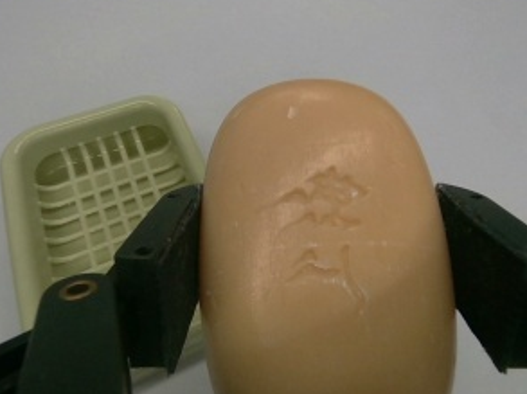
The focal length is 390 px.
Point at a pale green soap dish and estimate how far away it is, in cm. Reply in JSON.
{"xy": [90, 193], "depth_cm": 18.3}
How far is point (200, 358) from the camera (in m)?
0.163
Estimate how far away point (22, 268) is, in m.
0.149
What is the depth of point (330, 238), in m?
0.076
